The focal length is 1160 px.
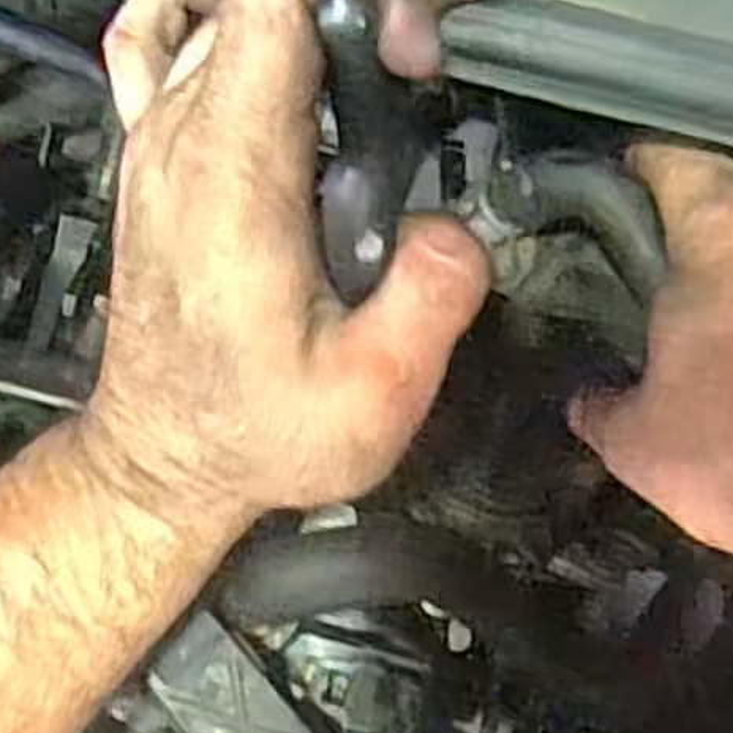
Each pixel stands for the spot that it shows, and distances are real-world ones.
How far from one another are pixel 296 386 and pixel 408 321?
2.5 centimetres

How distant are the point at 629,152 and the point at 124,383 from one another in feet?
0.460

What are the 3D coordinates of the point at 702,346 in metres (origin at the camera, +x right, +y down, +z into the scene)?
(0.072, -0.004, 0.252)

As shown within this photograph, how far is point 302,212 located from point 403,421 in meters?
0.046

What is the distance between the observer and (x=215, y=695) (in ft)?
0.981

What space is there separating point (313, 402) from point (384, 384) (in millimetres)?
14

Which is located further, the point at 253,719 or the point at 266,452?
the point at 253,719

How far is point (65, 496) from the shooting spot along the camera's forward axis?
0.253 metres

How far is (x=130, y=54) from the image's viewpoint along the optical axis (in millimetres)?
268

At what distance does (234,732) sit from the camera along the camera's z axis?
0.296 metres

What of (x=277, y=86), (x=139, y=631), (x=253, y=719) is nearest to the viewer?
(x=277, y=86)

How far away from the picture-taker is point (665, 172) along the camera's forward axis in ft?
0.969

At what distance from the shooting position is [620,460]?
27.8 centimetres

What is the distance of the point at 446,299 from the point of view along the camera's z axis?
0.757 feet

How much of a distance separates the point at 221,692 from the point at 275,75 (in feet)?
0.525

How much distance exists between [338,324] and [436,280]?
0.022 m

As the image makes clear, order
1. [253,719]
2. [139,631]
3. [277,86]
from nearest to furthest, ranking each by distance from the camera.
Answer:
[277,86]
[139,631]
[253,719]

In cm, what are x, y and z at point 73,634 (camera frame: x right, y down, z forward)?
(-6.3, 5.7, 24.4)

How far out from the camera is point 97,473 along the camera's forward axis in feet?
0.834

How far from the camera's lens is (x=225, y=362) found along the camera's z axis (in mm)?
231

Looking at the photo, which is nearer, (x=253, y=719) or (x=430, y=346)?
(x=430, y=346)

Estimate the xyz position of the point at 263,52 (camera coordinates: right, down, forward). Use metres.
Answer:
(-0.020, -0.059, 0.225)

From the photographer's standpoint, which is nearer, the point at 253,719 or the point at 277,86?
the point at 277,86
